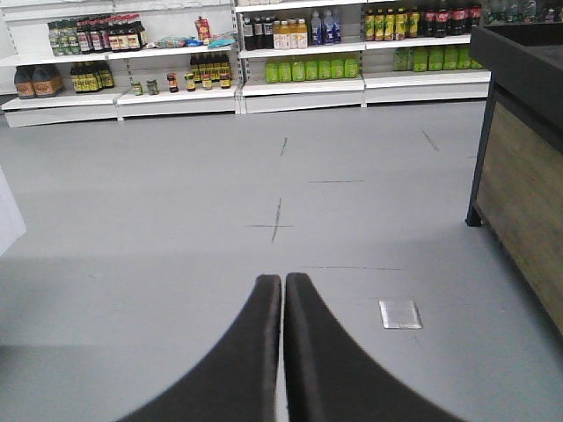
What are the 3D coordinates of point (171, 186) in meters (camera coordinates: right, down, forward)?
(-0.591, -0.058, 2.379)

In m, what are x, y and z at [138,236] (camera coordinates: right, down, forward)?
(-0.630, 0.173, 1.954)

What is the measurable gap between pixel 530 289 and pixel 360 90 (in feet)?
6.984

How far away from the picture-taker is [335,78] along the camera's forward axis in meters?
3.301

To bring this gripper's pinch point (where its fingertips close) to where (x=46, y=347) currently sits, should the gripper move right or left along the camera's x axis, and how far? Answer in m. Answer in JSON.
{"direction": "left", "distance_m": 0.711}

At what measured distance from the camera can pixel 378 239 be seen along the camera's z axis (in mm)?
1776

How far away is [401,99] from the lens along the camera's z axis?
10.324ft

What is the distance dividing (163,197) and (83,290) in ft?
2.398

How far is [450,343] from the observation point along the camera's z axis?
1259 mm

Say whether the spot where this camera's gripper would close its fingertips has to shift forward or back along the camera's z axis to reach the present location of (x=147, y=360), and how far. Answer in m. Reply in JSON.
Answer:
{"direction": "forward", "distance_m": 1.195}

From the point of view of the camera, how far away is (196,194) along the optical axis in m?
2.261

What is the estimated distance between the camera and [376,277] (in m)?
1.564

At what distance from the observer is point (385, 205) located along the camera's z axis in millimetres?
2028

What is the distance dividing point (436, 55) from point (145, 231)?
8.047 feet

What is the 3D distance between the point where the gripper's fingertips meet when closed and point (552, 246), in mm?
1250

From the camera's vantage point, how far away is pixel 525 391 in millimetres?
1108

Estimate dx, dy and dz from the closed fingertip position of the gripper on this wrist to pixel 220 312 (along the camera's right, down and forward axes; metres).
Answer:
(-0.198, 0.356, 1.342)

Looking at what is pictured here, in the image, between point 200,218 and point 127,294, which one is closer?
point 127,294

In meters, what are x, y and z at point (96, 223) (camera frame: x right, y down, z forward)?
(-0.872, 0.125, 2.089)

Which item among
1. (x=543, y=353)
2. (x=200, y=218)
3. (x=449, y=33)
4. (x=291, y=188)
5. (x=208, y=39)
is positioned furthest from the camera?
(x=208, y=39)

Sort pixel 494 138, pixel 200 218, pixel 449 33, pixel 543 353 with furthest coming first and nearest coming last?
pixel 449 33 → pixel 200 218 → pixel 494 138 → pixel 543 353

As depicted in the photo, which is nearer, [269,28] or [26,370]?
[26,370]

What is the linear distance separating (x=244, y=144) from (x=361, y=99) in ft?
3.126

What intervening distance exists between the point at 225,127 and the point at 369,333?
215.0cm

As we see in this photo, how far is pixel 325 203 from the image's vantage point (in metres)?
2.069

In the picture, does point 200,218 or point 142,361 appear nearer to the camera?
point 142,361

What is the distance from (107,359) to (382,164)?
1.680 meters
